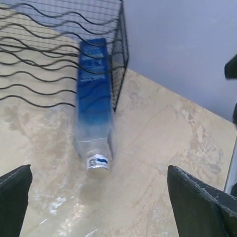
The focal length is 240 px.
Are my fingertips within 570 mm of the blue bottle seen at (95, 109)? Yes or no?
=> Yes
